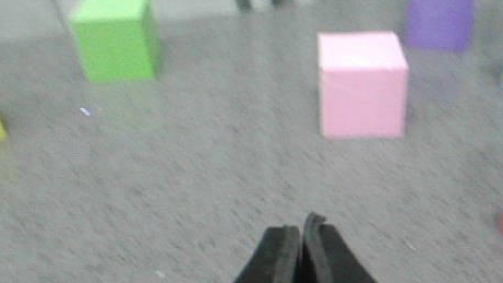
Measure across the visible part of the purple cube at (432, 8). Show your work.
Actual span ≈ 6.2 cm
Endpoints: (407, 7), (473, 11)
Span in the image = √((473 − 407)² + (11 − 7)²) = 66 px
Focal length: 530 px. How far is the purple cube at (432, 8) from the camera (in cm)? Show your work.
Distance from the camera = focal length × actual span / span in the image = 530 × 6.2 / 66 = 49.8 cm
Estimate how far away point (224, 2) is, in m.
0.637
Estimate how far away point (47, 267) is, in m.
0.316
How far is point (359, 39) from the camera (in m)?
0.421
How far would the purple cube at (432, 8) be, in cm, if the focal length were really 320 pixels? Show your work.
Distance from the camera = focal length × actual span / span in the image = 320 × 6.2 / 66 = 30.1 cm
